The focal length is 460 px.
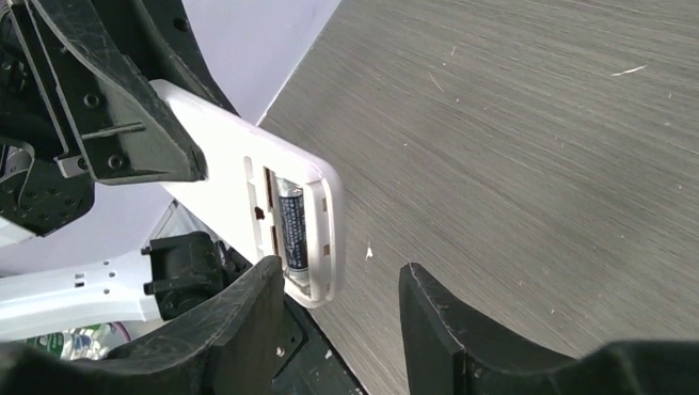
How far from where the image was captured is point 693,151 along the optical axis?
0.344 meters

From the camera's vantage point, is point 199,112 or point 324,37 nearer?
point 199,112

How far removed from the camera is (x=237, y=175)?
165mm

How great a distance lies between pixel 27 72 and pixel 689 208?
44.9 cm

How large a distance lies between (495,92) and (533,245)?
16.7 cm

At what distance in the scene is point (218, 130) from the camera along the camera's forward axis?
16.6 cm

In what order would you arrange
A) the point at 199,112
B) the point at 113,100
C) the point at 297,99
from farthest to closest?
the point at 297,99, the point at 113,100, the point at 199,112

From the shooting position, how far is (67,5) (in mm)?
198

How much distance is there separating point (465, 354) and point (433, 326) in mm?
17

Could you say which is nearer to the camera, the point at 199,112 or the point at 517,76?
the point at 199,112

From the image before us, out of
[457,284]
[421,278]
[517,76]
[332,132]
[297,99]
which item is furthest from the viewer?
[297,99]

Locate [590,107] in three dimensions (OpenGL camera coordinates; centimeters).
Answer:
(21.1, 7.8, -40.4)

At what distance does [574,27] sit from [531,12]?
53 mm

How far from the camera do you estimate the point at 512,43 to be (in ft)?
1.571

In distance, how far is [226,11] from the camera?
2.276ft

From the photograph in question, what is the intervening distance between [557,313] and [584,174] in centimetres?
11.8

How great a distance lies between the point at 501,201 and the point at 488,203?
0.012m

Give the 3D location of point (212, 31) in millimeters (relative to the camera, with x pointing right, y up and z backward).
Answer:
(-204, 248, -698)

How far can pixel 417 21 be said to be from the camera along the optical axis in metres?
0.578

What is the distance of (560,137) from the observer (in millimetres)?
411

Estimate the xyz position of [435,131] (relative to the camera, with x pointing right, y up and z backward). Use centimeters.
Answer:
(9.3, 7.0, -50.1)

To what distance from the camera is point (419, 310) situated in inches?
3.90

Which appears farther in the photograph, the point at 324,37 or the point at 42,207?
the point at 324,37
